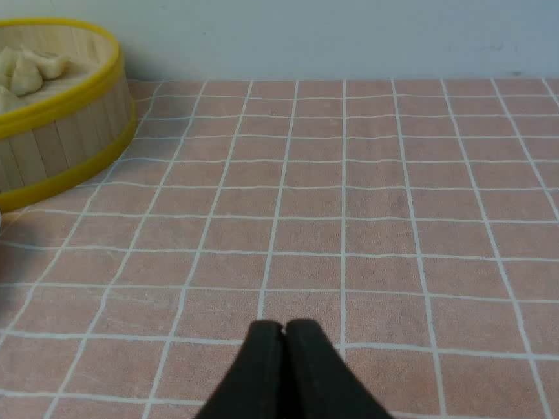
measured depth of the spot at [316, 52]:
57.3 centimetres
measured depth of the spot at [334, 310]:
32.6 centimetres
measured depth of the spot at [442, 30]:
54.5 centimetres
